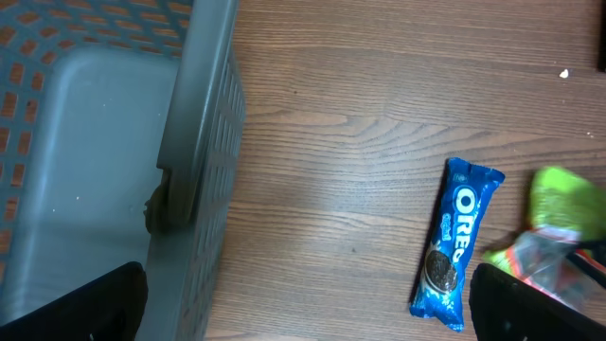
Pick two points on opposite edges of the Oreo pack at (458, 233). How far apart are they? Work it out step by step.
Physical size ≈ 18.7 cm
Edge pixels: (435, 316), (477, 165)
Size in the image = √((477 - 435)² + (316 - 165)²) = 157 px
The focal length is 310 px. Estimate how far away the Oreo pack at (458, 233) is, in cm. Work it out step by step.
Depth = focal length · physical size / size in the image = 310 · 18.7 / 157 = 36.9 cm
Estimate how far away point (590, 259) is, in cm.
34.6
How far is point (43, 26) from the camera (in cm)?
31.5
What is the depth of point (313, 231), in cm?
38.8
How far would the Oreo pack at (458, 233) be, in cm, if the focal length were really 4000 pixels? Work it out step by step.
Depth = focal length · physical size / size in the image = 4000 · 18.7 / 157 = 476.4 cm
